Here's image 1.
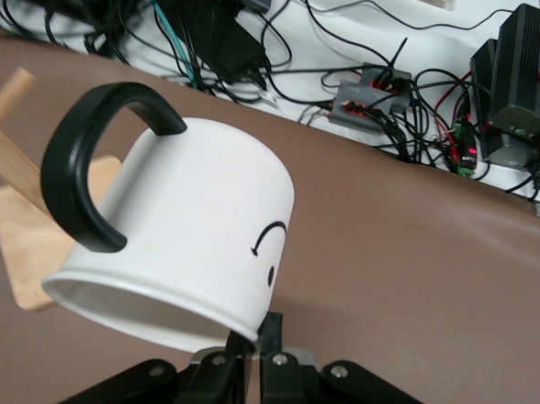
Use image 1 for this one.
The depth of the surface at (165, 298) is 11.1 cm.
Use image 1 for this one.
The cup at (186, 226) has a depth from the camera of 12.4 cm.
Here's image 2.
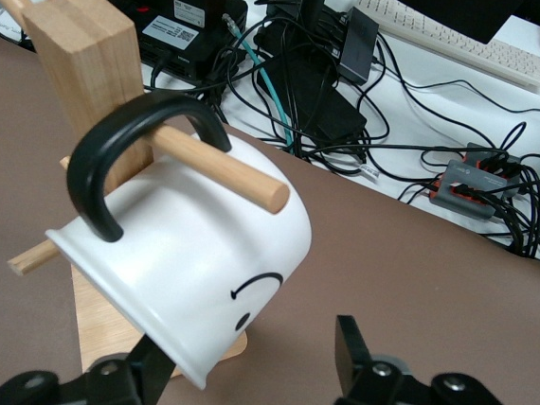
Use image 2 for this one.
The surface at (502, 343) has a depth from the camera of 45.1 cm.
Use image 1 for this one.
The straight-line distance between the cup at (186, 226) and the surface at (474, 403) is 52.4 cm.
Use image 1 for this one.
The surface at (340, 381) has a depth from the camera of 10.3 cm.
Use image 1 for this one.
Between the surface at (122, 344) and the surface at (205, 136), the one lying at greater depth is the surface at (122, 344).
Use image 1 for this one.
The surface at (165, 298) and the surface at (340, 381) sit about 5.9 cm from each other.
